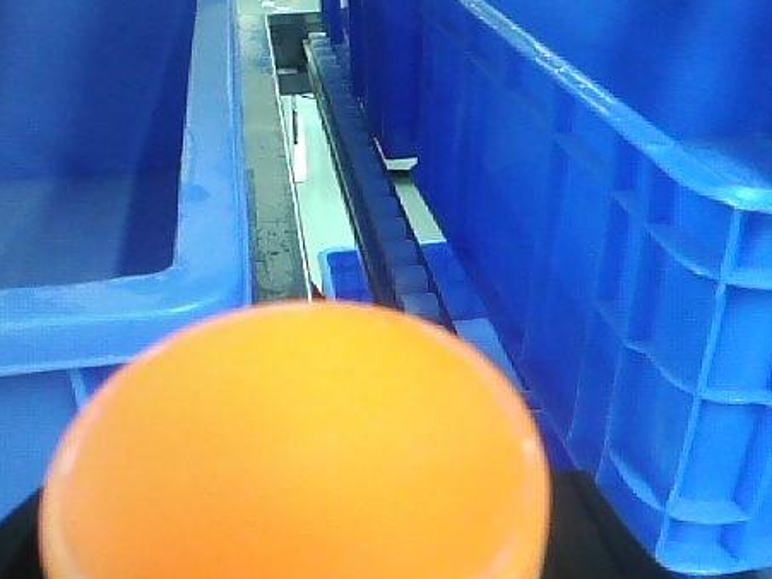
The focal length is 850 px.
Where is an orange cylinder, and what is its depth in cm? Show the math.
Location: (295, 478)
Endpoints: (40, 517), (550, 517)
Apparent size = 550 − 40 = 510 px
Real size ≈ 4.6 cm
Depth = focal length × real size / apparent size = 850 × 4.6 / 510 = 7.7 cm
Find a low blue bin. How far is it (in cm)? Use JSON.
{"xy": [2, 314], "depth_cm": 18.5}
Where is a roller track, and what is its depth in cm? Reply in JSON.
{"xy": [370, 221], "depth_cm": 61.0}
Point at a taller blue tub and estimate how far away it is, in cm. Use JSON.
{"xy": [704, 256], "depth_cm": 25.1}
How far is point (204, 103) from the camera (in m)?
0.28
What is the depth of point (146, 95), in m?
0.61
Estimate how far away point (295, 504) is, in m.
0.07
